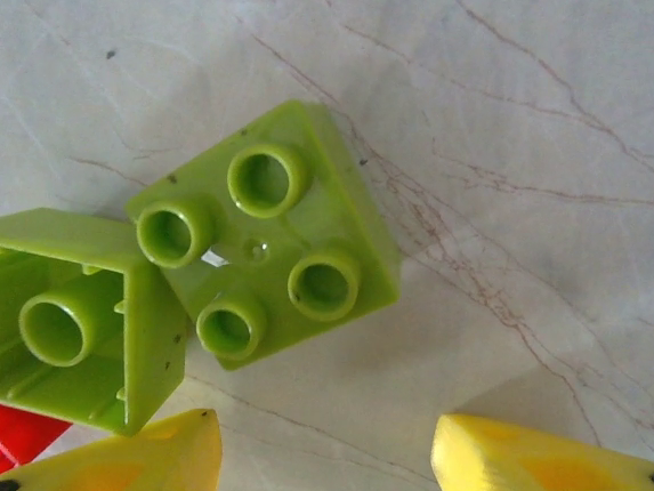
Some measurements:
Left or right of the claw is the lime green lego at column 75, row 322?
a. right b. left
b.

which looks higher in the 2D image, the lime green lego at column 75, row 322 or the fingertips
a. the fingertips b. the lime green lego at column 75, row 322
b.

